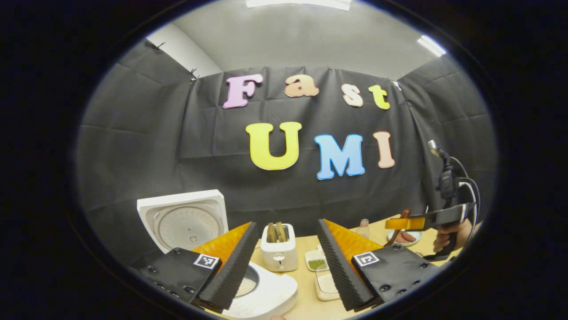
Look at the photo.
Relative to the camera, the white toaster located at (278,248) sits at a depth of forty-five centimetres.
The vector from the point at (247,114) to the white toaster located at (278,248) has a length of ninety-two centimetres.
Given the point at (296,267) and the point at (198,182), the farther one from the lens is the point at (198,182).
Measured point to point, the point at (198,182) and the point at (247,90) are eighty-five centimetres apart.
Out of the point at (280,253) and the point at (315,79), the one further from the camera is the point at (315,79).
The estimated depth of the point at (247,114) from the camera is ninety-one centimetres.
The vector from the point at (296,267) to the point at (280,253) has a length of fourteen centimetres.
